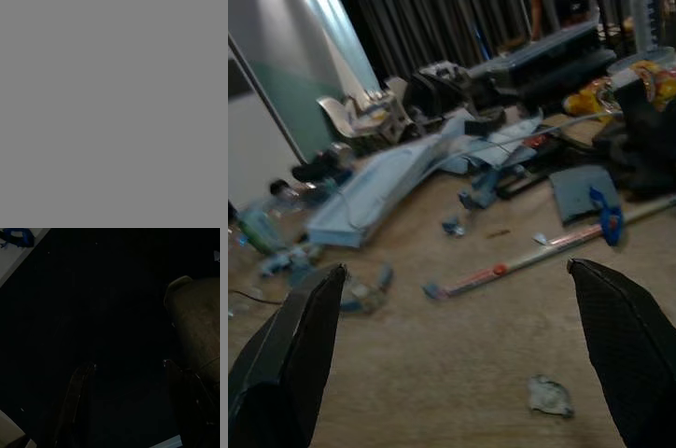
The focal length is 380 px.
the small blue clip @ column 606, row 213 compared to the spot at pixel column 416, row 368, nearer ... The spot at pixel column 416, row 368.
measured distance the spot at pixel column 507, row 330 to the small blue clip @ column 606, row 213 ... 13.3 cm.
distance between the spot at pixel column 250, row 424 and the spot at pixel column 585, row 262 ... 8.6 cm.
the spot at pixel column 507, row 330 distance to camera ... 24.2 cm.
d_depth(the spot at pixel column 500, row 263, the spot at pixel column 556, row 428) ... 14.2 cm.
true distance the spot at pixel column 416, row 368 to the spot at pixel column 556, row 428 ... 10.1 cm.
the spot at pixel column 585, row 262 depth value ... 10.6 cm.
the spot at pixel column 250, row 424 observed depth ... 6.1 cm.
